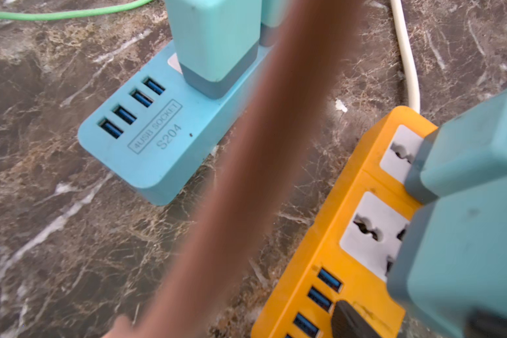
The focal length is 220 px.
Q: If the gripper were to line up with the teal adapter near (498, 140), would it shift left or right?
A: right
Q: how far is the teal adapter near (498, 140) in front of gripper along the direction its pointing
(Unit: centimetres)
A: 1.7
Q: As seen by the hand camera, should the hand move up or down to line up on the teal adapter near (498, 140)?
A: up
